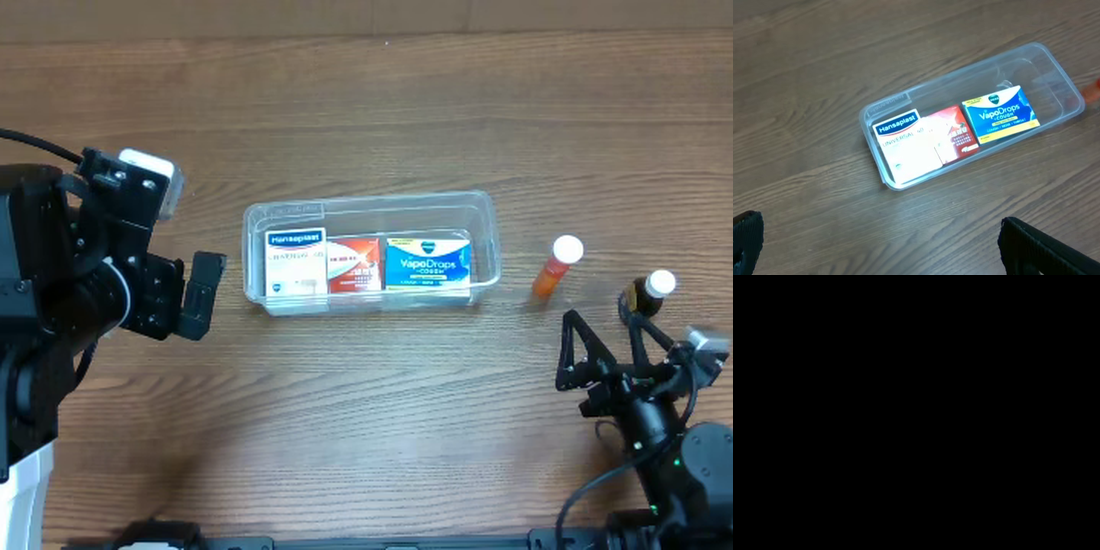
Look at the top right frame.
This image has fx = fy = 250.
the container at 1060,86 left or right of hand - Right
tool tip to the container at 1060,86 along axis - 12.2 inches
